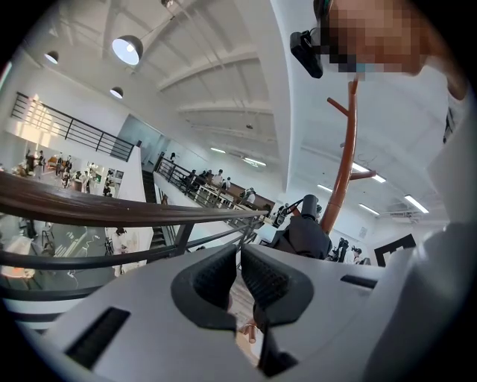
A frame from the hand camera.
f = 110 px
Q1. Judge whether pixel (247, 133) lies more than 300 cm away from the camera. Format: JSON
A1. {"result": true}

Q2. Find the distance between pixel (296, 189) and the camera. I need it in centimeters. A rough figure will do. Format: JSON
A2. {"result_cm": 577}

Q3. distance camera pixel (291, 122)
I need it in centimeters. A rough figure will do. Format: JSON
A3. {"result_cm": 135}

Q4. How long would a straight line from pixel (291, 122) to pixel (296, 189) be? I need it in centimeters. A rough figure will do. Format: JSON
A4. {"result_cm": 512}

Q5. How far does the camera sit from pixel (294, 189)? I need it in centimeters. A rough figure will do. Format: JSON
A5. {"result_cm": 580}

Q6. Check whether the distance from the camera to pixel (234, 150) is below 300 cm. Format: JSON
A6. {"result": false}

